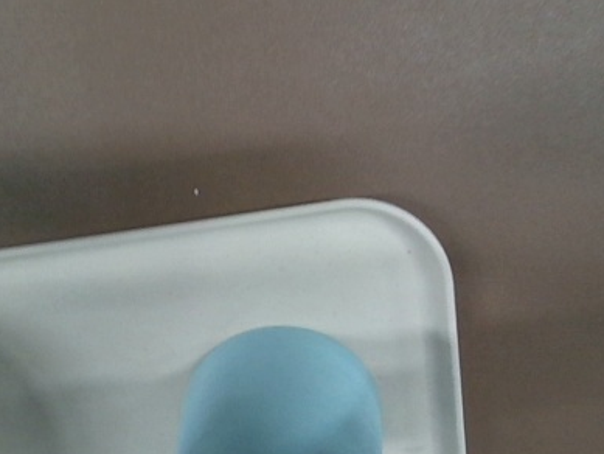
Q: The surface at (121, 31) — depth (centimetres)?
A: about 19.7 centimetres
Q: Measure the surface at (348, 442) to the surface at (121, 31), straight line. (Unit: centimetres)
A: about 14.7 centimetres
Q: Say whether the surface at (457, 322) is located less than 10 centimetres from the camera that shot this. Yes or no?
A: no
